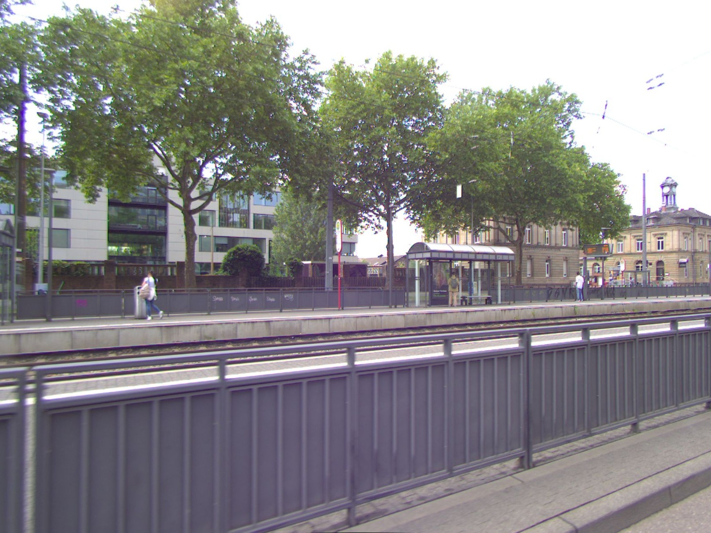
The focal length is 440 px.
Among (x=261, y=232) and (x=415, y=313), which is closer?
(x=415, y=313)

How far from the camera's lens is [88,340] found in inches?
429

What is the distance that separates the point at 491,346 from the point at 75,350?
9055mm

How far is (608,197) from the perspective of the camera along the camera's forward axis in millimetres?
35810

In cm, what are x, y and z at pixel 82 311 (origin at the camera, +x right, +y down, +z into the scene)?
(-899, 142, 1455)

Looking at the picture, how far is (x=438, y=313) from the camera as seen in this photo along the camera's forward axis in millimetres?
16576

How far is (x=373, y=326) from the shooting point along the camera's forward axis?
1510 cm

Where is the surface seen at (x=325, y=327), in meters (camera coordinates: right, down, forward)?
(-0.96, 1.89, 14.18)

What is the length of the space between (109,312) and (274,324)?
20.0ft

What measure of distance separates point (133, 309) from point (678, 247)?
276ft

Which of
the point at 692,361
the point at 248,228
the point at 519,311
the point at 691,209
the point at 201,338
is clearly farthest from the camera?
the point at 691,209

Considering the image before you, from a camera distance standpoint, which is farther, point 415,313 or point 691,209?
point 691,209

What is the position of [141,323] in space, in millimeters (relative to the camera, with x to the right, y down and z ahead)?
(-6000, 1520, 12322)

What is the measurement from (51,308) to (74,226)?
53.0m

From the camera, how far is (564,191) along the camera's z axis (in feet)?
100

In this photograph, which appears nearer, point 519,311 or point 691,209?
point 519,311

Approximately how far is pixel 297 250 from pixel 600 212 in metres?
30.5

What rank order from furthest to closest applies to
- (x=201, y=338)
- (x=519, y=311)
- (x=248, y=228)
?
(x=248, y=228), (x=519, y=311), (x=201, y=338)

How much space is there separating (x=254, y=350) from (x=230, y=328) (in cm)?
237

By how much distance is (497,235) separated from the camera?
50.3 meters

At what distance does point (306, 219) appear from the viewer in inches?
1965

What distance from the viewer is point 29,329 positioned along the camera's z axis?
429 inches

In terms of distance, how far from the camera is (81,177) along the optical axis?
80.5 feet
